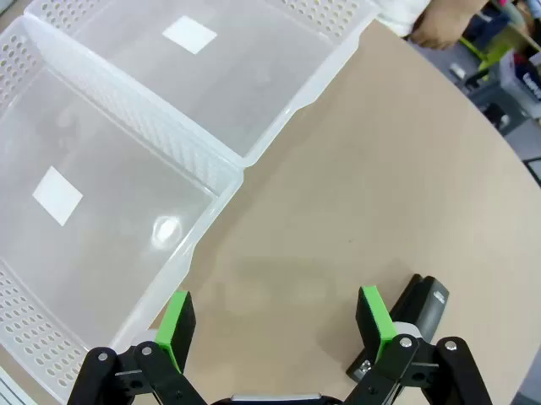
How far does the point at (x=420, y=81) lie from the point of view of this shot, in m? Leave out the unit.
Answer:
0.316
Guess how far the point at (x=261, y=178) is from the lens. Give it in m. Leave out the unit.
Answer:
0.269
Please report the distance between the lens and the point at (x=39, y=316). Give it in m. Leave out the unit.
Answer:
0.200
Straight-line distance, the point at (x=413, y=214) to the point at (x=434, y=132), in m? Leave out the unit.
Answer:
0.103
Report the point-to-point distance between the point at (x=31, y=102) and the point at (x=39, y=316). Give it in m. Leave out the unit.
Answer:
0.215
Is the separation between the point at (x=434, y=132) and the camera under 0.2 meters?
Answer:
no
